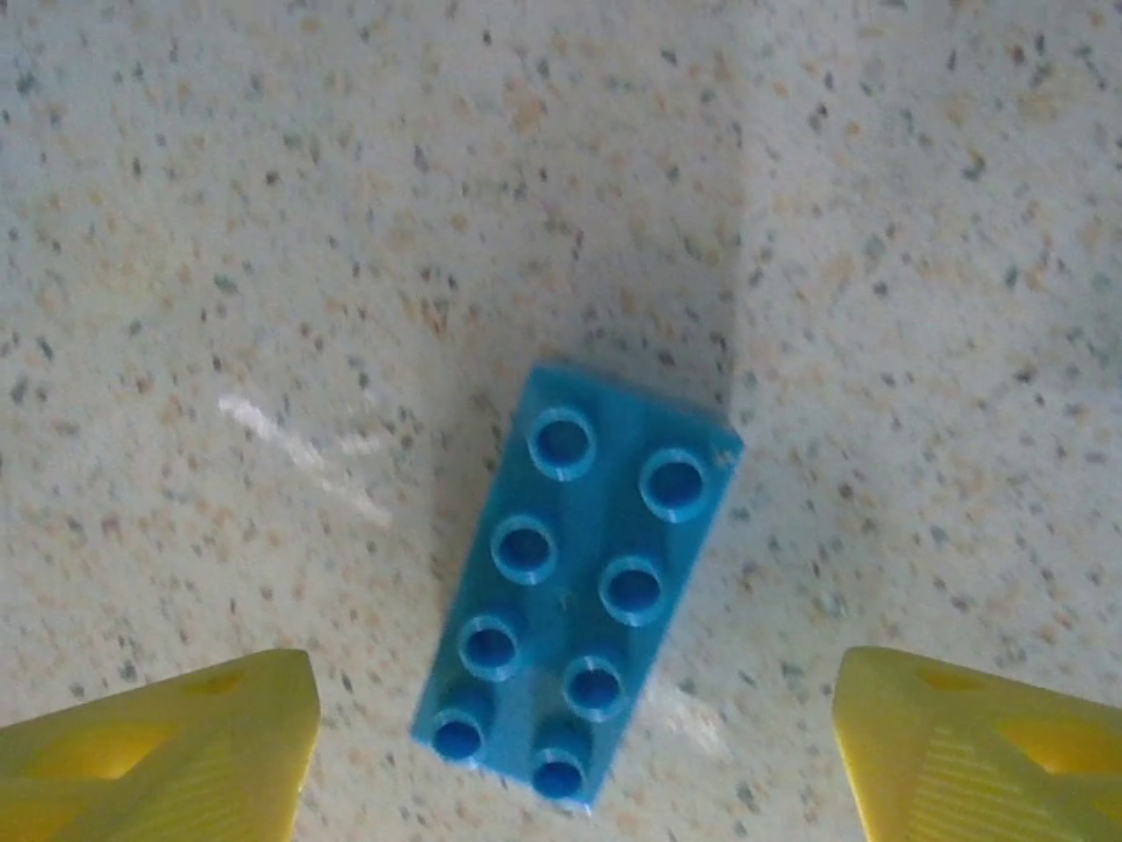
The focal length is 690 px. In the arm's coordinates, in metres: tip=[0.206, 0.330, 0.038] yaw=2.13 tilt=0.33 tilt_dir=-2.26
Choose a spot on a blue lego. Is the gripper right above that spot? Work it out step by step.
Blue lego: at (579, 599)
Where the gripper would land: (576, 668)
Error right in the image: about 0.000 m
Error up in the image: about 0.009 m
Image right, in the arm's axes = (cos(yaw), sin(yaw)) = (cos(2.13), sin(2.13)) = (-0.531, 0.848)
Image up, in the arm's axes = (-sin(yaw), cos(yaw)) = (-0.848, -0.531)
Move = error right * image right + error up * image up = 0.000 * (-0.531, 0.848) + 0.009 * (-0.848, -0.531) = (-0.008, -0.005) m
Target = tip + move = (0.206, 0.330) + (-0.008, -0.005) = (0.198, 0.325) m
Length of the move = sqrt((-0.008)^2 + (-0.005)^2) = 0.009 m
Lined up (within 0.02 m)? 0.009 < 0.02, so yes
